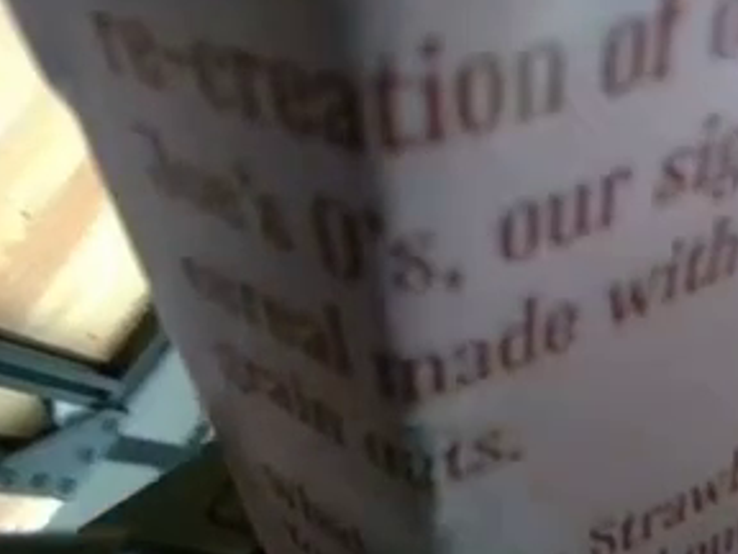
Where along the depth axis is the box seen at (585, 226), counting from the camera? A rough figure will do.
About 4 cm from the camera.
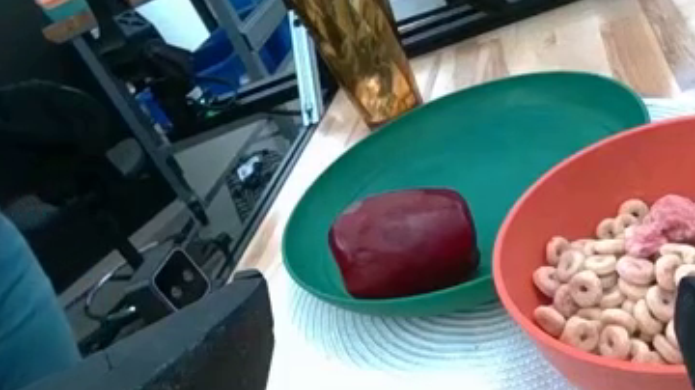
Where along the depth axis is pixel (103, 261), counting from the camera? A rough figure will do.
About 306 cm from the camera.
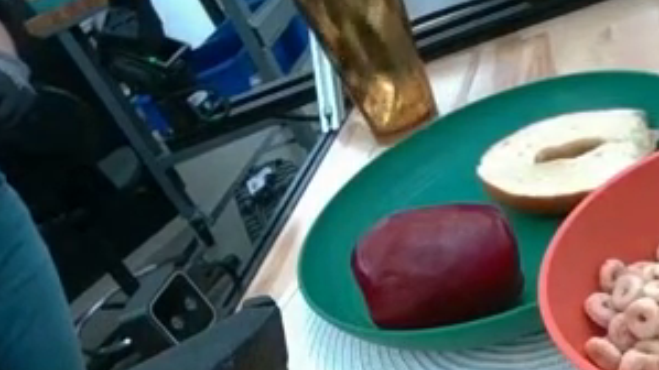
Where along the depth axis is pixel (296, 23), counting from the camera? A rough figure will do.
About 314 cm from the camera.
